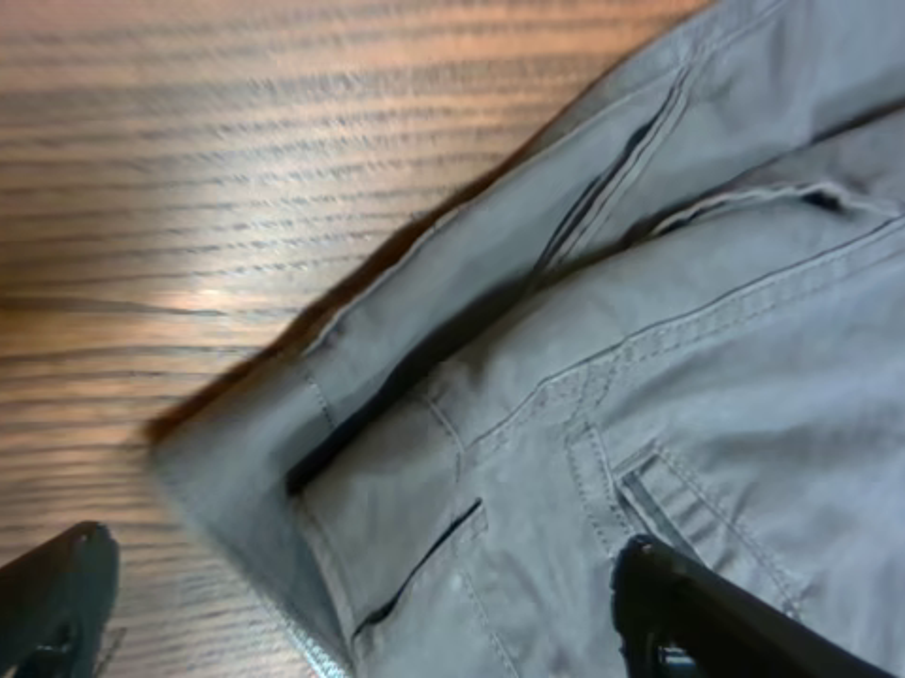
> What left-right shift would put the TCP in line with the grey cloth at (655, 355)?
0.078 m right
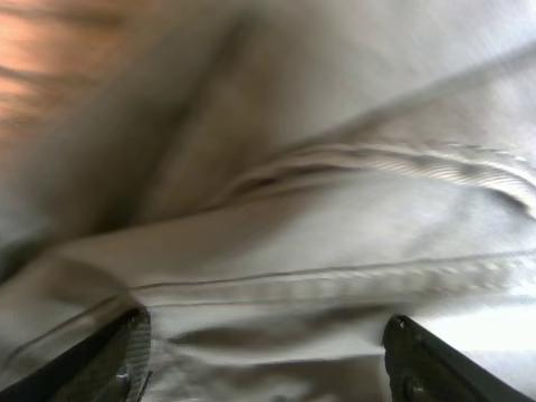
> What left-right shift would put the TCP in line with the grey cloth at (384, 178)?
0.030 m right
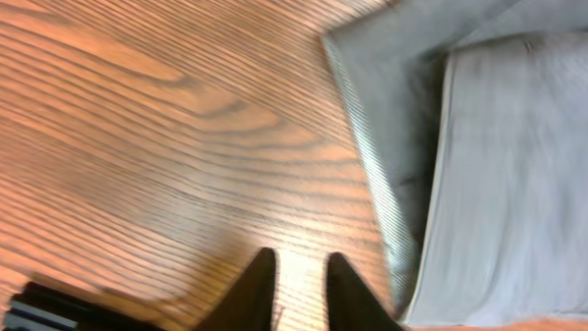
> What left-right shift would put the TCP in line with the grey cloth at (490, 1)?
0.119 m right
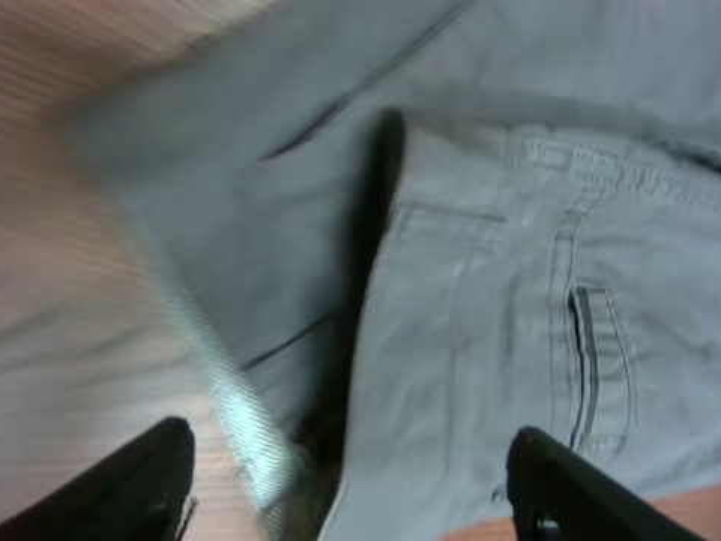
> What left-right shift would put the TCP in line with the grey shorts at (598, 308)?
0.127 m right
